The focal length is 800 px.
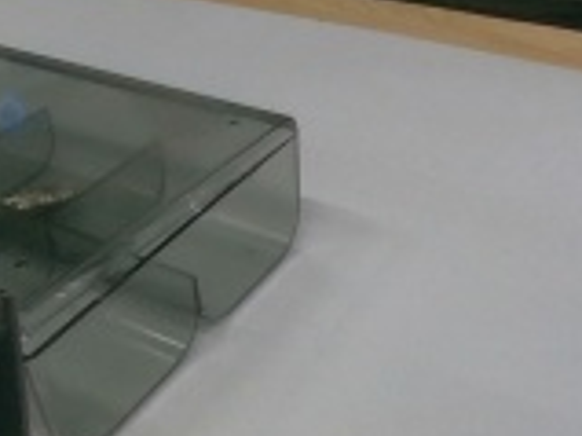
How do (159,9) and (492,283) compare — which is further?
(159,9)

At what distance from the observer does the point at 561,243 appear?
0.935 feet

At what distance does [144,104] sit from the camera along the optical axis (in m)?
0.30

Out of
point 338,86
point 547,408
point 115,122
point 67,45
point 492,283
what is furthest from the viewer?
point 67,45

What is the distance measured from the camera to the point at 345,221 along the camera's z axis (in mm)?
302

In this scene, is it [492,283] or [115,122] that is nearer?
[492,283]

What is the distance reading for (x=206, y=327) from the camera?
25.8 centimetres

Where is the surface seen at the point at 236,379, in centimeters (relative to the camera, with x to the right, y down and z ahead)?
(-1.6, 4.9, 23.9)

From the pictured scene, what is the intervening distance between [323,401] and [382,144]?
149mm

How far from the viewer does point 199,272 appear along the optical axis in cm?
23.9

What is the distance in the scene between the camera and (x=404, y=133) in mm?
355

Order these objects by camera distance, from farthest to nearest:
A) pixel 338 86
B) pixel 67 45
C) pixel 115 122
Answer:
pixel 67 45 > pixel 338 86 > pixel 115 122

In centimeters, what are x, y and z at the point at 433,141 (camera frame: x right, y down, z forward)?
(6.3, -3.3, 34.8)

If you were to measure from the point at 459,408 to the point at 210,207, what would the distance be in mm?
93

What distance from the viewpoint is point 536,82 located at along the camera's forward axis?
392 mm

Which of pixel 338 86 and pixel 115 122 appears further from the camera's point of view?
pixel 338 86

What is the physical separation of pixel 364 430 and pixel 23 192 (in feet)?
0.57

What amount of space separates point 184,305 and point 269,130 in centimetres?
6.9

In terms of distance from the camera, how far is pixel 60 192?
12.78 inches

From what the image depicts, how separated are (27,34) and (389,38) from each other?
206 millimetres

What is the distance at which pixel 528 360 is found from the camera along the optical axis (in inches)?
9.38

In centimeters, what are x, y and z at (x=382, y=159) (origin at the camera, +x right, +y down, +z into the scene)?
(3.9, -2.4, 33.9)

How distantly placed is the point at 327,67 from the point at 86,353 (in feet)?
0.82
